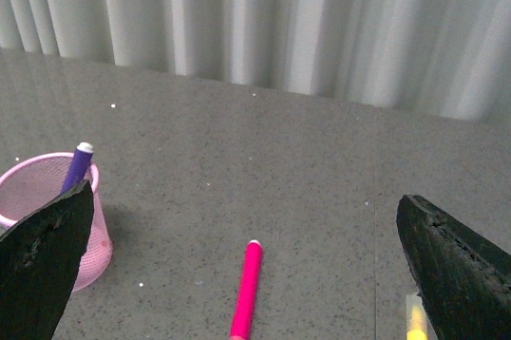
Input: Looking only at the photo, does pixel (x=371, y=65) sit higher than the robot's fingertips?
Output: yes
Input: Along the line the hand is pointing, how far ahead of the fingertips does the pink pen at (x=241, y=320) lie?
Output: 109 millimeters
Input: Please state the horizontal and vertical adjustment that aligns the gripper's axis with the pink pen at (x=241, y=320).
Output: right by 13 millimeters and down by 231 millimeters
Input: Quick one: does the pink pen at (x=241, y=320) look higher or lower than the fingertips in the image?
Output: lower
